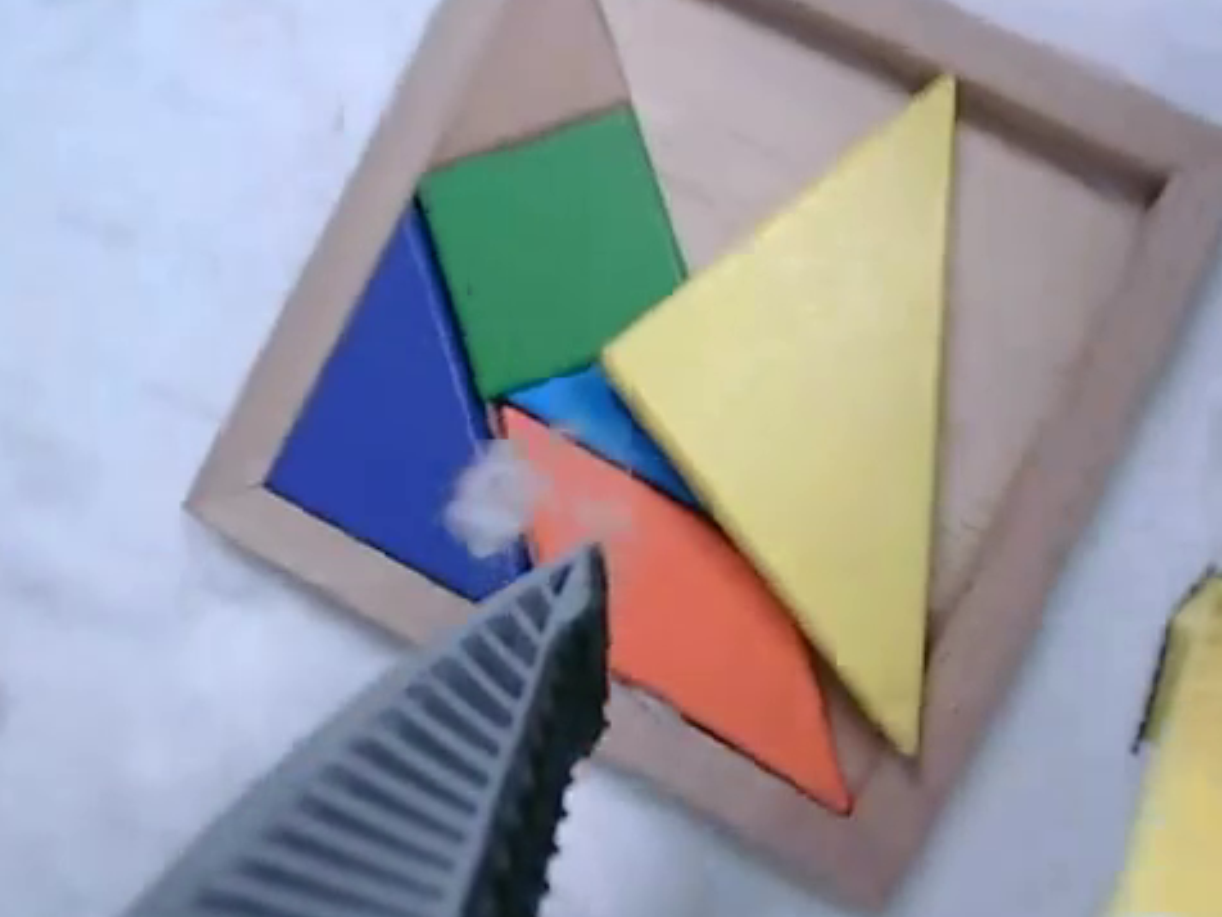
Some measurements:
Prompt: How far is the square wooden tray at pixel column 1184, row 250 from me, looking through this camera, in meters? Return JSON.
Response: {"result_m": 0.16}

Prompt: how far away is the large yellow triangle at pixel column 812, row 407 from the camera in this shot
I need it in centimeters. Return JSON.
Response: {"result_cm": 16}

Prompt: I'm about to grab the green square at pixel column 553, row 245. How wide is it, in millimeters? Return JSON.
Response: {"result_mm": 33}

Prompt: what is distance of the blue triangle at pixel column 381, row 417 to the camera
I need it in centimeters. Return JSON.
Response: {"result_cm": 17}

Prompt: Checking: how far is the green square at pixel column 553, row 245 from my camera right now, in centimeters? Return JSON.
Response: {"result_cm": 16}

